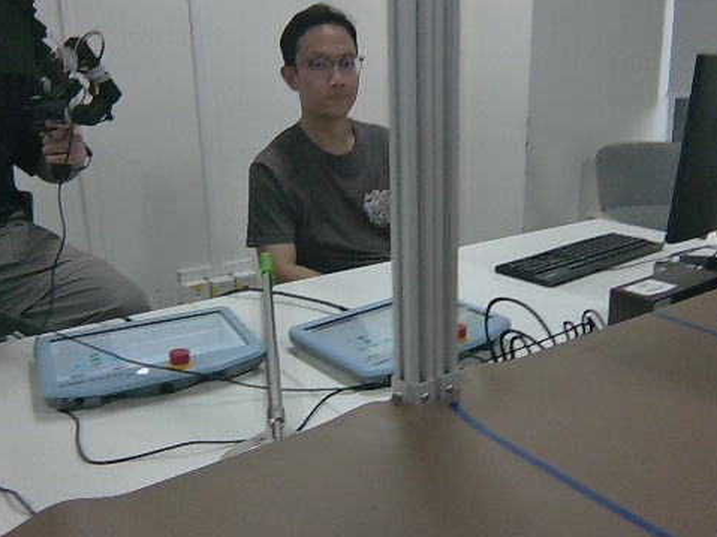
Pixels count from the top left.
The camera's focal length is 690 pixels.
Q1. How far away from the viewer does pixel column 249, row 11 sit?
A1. Pixel column 249, row 11 sits about 97.2 inches away.

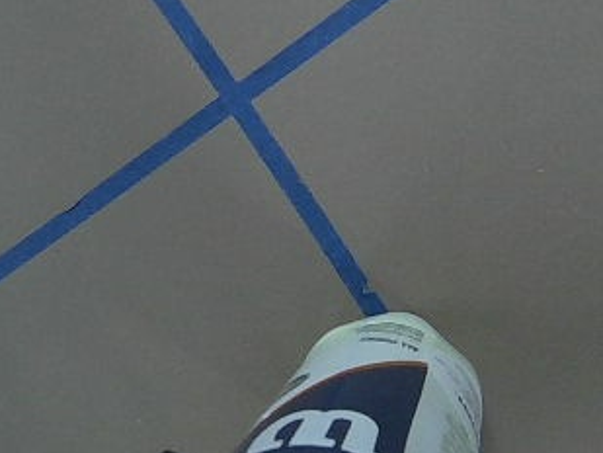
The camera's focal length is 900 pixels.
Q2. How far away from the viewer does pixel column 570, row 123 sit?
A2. Pixel column 570, row 123 sits about 14.9 inches away.

